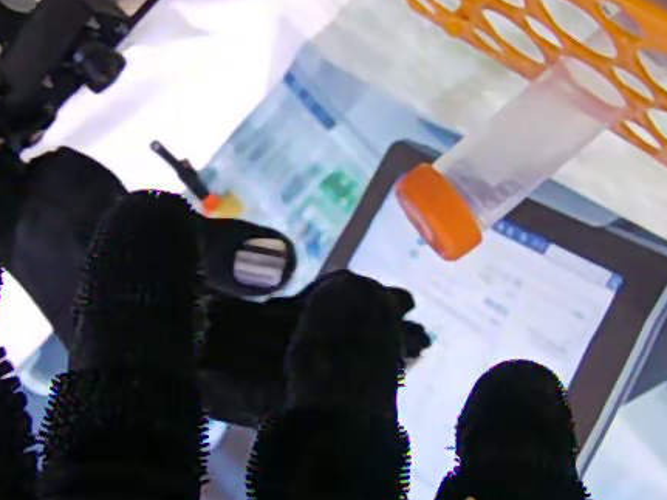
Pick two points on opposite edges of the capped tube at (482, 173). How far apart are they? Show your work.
Physical span: about 7.7 cm
Opposite edges: (417, 231), (583, 85)
Apparent span = sqrt((583 - 417)^2 + (231 - 85)^2) = 221 px
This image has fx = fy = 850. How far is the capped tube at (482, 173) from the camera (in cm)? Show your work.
Distance from the camera = focal length * physical span / apparent span = 850 * 7.7 / 221 = 29.6 cm
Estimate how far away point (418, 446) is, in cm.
78.6
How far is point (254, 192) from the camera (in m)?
1.159
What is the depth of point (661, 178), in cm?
50.0
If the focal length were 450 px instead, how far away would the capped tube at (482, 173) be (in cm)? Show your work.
Distance from the camera = focal length * physical span / apparent span = 450 * 7.7 / 221 = 15.7 cm
